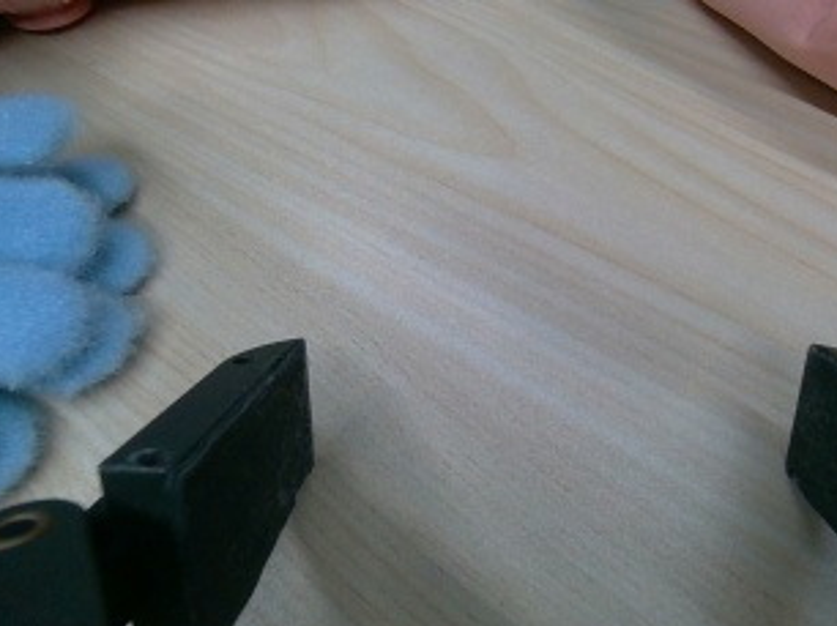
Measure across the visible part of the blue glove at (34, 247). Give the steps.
Physical size ~ 6.7 cm
Endpoints: (34, 97), (34, 463)
Size in pixels = 463 - 97 = 366 px
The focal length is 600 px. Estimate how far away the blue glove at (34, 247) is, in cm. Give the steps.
Distance from the camera = focal length * physical size / size in pixels = 600 * 6.7 / 366 = 11.0 cm
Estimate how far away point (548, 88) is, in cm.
14.7
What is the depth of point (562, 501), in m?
0.100
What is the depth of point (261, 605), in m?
0.092
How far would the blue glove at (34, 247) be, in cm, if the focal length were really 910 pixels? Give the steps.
Distance from the camera = focal length * physical size / size in pixels = 910 * 6.7 / 366 = 16.7 cm
